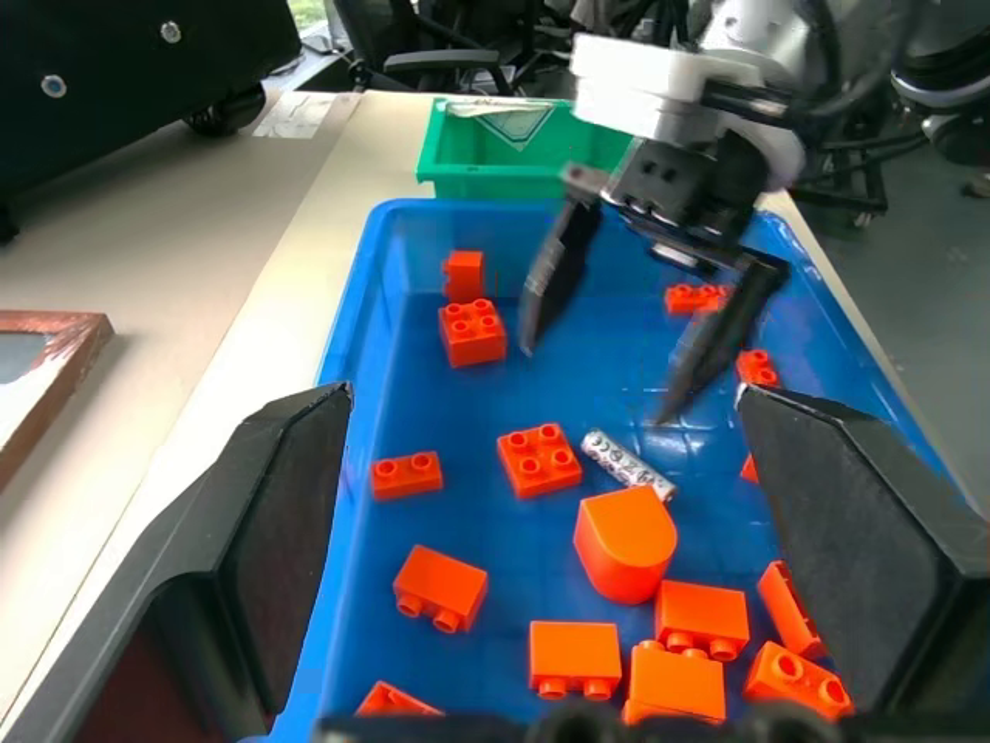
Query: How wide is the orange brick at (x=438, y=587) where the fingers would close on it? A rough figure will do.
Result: roughly 0.02 metres
